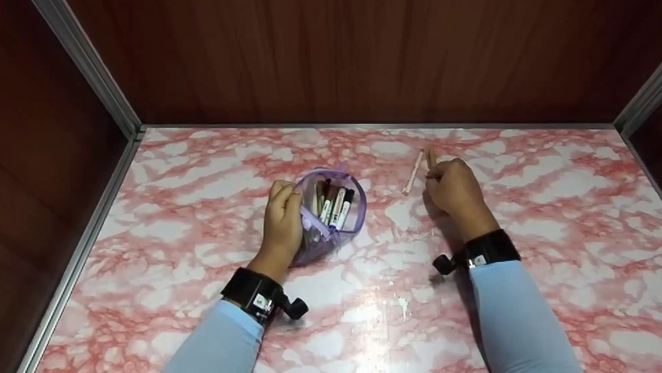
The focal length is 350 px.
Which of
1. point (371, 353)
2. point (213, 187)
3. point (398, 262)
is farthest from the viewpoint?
point (213, 187)

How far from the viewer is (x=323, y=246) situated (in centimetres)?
58.9

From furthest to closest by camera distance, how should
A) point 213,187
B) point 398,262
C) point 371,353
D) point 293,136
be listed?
1. point 293,136
2. point 213,187
3. point 398,262
4. point 371,353

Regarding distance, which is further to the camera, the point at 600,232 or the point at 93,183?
the point at 93,183

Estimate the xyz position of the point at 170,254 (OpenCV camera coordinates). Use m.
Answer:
(-0.292, 0.125, 0.635)

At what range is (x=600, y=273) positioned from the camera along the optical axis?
1.934 feet

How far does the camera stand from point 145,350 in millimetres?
534

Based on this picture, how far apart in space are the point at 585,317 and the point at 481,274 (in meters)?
0.204

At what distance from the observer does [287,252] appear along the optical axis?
56.6cm

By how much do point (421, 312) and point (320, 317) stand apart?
0.165 meters

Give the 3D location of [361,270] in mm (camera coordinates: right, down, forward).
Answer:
(54, 148, 606)

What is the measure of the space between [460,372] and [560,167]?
1.626ft

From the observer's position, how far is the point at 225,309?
0.502 m

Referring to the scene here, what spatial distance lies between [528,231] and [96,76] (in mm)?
915

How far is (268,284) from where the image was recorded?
0.525 m

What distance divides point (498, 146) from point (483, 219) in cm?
29.0

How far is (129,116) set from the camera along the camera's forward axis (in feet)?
2.760

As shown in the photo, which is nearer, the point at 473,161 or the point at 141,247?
the point at 141,247

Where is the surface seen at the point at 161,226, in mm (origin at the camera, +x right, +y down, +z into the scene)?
(-324, 77, 672)

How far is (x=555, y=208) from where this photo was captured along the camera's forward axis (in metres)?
0.674

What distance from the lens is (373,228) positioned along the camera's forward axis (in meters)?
0.659

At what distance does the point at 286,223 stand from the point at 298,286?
0.115 meters
